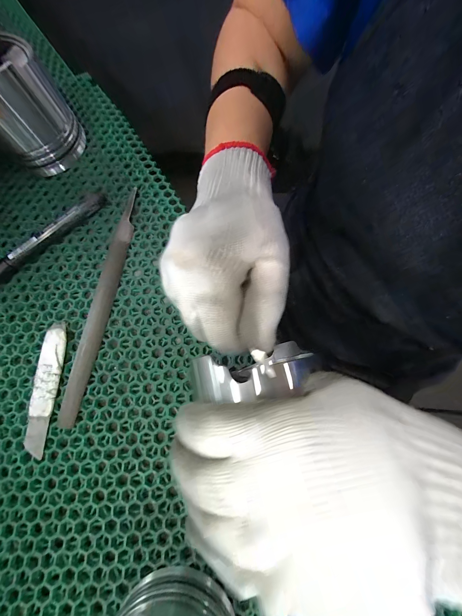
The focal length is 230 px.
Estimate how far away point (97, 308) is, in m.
0.228
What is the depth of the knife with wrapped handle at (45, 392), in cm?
20.6
